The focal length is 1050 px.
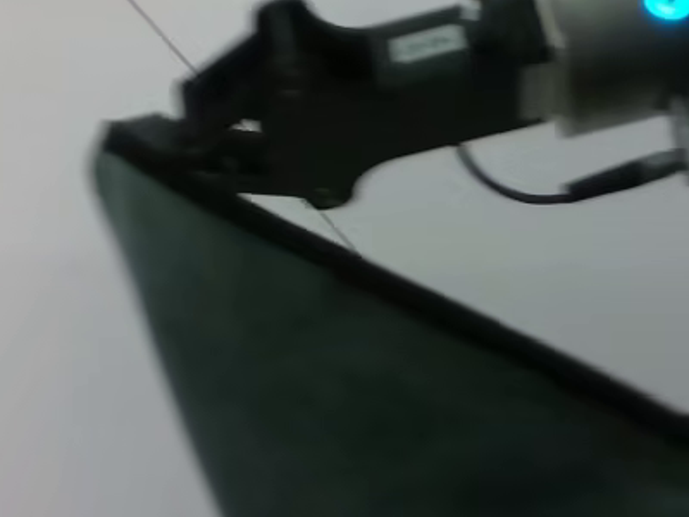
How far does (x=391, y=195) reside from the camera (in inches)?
29.28

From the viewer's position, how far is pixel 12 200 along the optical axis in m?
0.68

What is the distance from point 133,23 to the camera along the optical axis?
32.43 inches

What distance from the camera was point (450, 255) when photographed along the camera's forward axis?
714mm

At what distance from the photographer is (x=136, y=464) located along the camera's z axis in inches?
22.30

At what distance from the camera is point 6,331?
60.8cm

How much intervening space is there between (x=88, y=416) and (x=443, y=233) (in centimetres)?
27.6

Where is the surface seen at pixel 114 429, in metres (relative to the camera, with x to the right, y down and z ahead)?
(-0.126, 0.094, 0.578)

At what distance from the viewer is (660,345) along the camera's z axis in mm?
683

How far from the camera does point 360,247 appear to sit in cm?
70.3

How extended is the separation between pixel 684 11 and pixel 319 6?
55.6 cm

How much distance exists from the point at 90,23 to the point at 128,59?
4.9cm

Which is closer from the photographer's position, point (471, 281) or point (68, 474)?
point (68, 474)

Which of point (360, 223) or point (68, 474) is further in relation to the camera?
point (360, 223)

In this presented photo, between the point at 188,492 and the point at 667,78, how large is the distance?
0.33 metres

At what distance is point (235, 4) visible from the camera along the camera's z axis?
0.87m

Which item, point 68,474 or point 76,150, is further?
point 76,150

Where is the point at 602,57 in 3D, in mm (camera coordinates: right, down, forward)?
(90, -70, 367)

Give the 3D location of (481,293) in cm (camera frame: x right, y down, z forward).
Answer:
(9.1, 2.3, 69.3)

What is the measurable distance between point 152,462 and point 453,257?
0.837 ft

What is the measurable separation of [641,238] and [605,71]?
40.3cm
